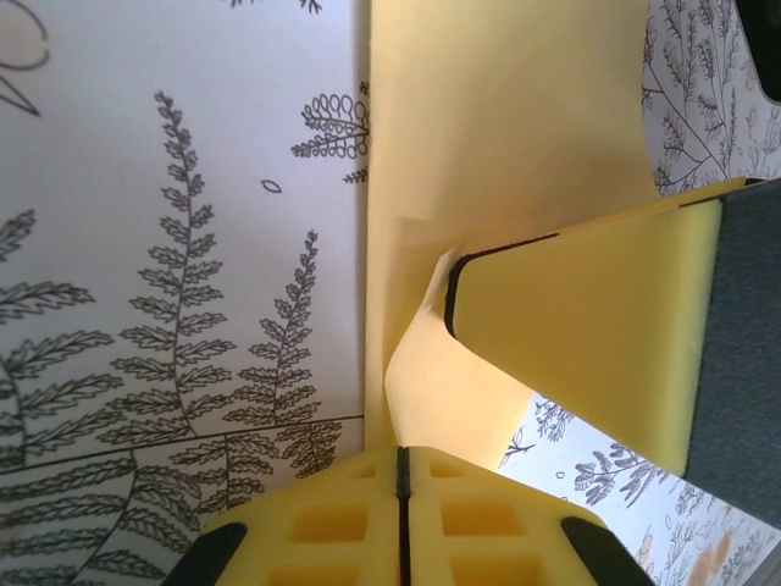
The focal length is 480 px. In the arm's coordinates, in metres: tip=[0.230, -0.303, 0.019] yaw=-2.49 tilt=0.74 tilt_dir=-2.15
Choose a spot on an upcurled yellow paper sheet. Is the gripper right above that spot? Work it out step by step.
Upcurled yellow paper sheet: pixel (508, 139)
Spot straight below the gripper: (386, 456)
Gap right in the picture ~ 0.032 m
Gap up in the picture ~ 0.062 m
Picture right, in the arm's axes = (cos(yaw), sin(yaw)) = (cos(-2.49), sin(-2.49)) = (-0.795, -0.606)
Picture up, in the arm's axes = (-sin(yaw), cos(yaw)) = (0.606, -0.795)
Move = gap right * picture right + gap up * picture up = 0.032 * (-0.795, -0.606) + 0.062 * (0.606, -0.795) = (0.012, -0.069) m
Target = tip + move = (0.230, -0.303) + (0.012, -0.069) = (0.242, -0.372) m
Distance to move = sqrt(0.012**2 + (-0.069)**2) = 0.070 m
Lined up (within 0.02 m)? 0.070 >= 0.02, so no
